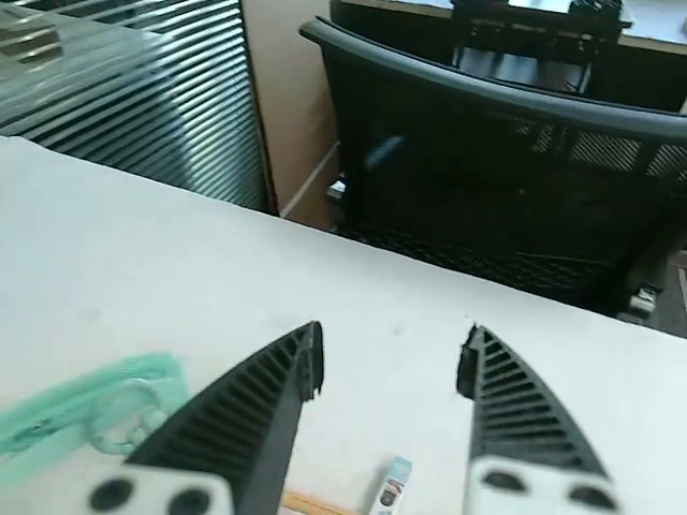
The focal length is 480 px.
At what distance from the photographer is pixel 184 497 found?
7.3 cm

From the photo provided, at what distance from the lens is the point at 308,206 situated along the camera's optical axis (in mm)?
1563

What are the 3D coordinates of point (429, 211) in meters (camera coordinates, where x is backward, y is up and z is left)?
(-0.707, 0.067, -0.110)

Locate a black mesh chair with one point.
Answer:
(505, 161)

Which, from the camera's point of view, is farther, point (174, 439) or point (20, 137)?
point (20, 137)

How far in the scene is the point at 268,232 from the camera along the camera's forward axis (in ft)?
1.90

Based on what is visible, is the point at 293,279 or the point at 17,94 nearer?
the point at 293,279

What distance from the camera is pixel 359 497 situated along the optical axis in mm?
345

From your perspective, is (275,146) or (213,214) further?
(275,146)

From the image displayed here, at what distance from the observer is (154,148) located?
41.87 inches

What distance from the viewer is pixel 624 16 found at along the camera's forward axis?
1.09m

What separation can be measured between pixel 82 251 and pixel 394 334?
352 millimetres

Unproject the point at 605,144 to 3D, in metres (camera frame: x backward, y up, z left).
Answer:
(-0.478, 0.112, -0.247)

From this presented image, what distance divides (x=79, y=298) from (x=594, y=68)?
1.26 metres

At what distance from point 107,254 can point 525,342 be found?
0.45 meters

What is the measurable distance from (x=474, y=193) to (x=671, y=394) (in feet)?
1.05

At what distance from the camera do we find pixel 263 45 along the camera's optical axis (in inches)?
45.39

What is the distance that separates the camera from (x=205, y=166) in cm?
123.8
